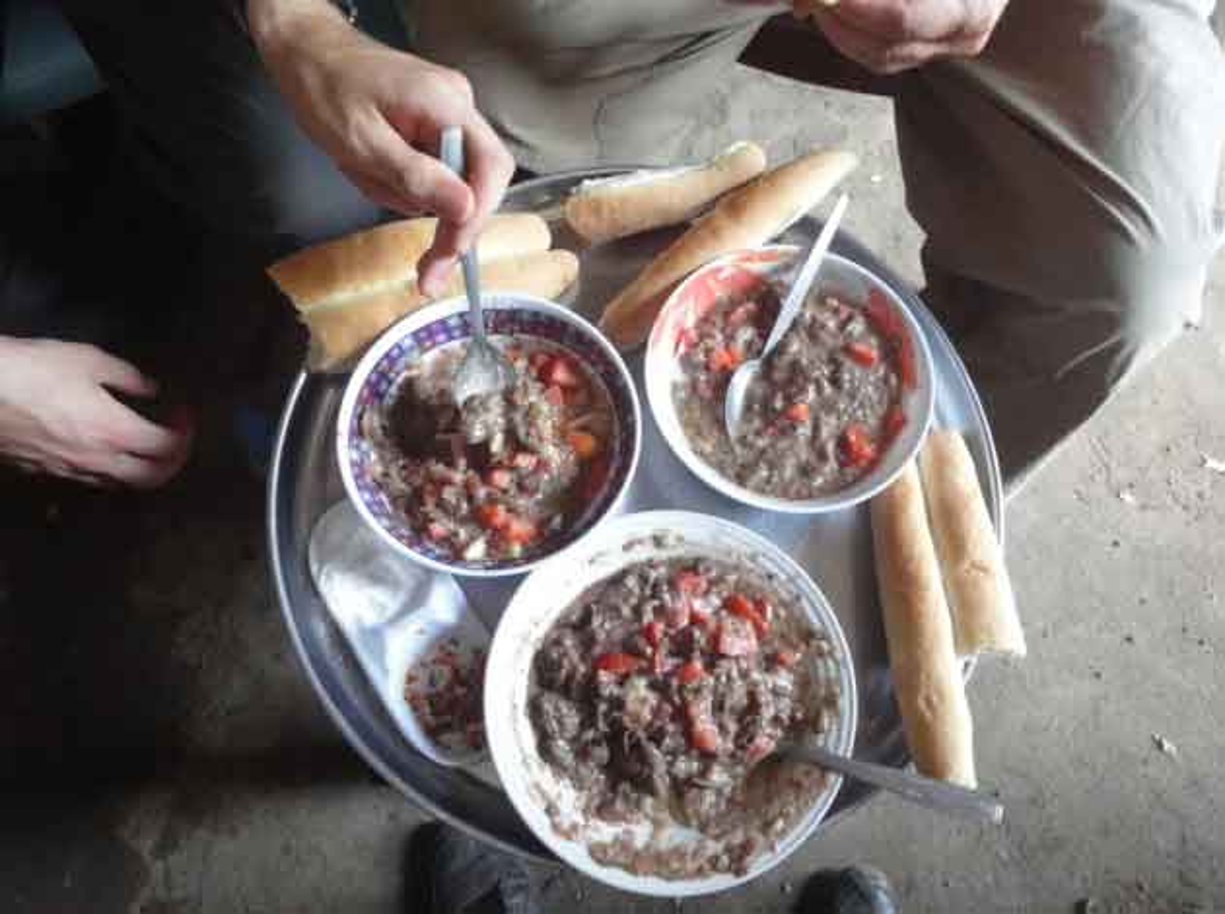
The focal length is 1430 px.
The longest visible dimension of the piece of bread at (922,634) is 191 mm.
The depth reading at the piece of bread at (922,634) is 865 mm.
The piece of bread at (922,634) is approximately 38 mm in width.
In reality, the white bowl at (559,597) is 221 mm wide.
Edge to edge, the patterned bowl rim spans 185 mm.
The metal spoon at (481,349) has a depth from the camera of 884 mm.
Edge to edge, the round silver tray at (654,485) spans 461 mm.
